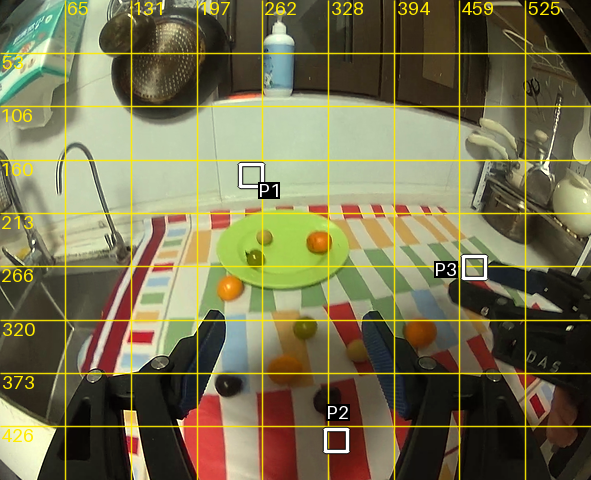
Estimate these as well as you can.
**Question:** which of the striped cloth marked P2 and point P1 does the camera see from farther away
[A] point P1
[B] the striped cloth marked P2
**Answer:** [A]

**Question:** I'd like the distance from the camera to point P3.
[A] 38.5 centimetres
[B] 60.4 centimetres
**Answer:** [A]

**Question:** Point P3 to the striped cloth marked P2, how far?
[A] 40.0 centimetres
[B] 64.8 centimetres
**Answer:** [A]

